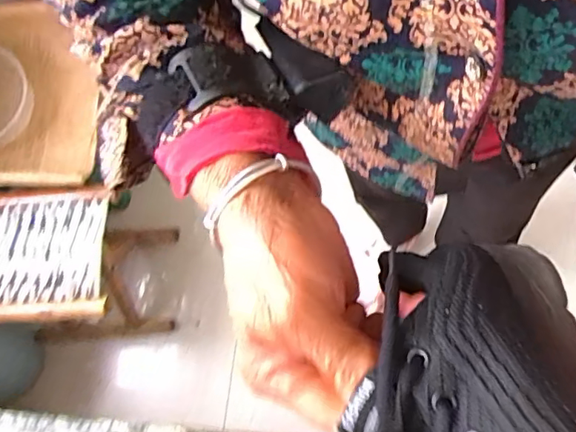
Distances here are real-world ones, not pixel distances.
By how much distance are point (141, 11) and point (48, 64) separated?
3.594 ft

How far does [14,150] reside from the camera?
3.936ft

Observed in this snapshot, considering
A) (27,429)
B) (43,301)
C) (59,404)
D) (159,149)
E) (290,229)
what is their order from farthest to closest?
(59,404) > (43,301) > (27,429) > (159,149) > (290,229)

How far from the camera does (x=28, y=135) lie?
1.22 meters

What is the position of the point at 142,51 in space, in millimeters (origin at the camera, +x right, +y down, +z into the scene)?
(-71, -83, 295)

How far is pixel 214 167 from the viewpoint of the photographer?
259 millimetres

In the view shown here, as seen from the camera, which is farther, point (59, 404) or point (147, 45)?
point (59, 404)

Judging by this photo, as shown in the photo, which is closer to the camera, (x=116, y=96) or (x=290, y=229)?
(x=290, y=229)

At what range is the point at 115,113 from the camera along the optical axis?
0.30 metres

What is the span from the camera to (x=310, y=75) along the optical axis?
284 mm

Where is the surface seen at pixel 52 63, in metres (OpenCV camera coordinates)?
(-0.493, -0.324, 1.281)

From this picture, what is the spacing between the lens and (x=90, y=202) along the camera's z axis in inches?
43.50

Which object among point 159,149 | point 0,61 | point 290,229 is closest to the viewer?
point 290,229

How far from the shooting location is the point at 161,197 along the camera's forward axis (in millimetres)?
1397

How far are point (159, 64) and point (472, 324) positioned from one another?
20.5cm

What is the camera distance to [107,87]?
310 mm

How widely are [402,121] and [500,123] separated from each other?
0.188 ft

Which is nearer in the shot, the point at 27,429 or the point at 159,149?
the point at 159,149

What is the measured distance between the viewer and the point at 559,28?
21.0 cm

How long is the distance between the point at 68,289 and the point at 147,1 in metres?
0.86

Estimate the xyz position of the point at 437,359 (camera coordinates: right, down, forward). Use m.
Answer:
(0.056, 0.054, 0.187)

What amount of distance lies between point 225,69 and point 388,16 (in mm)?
89

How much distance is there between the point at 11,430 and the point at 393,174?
0.66m
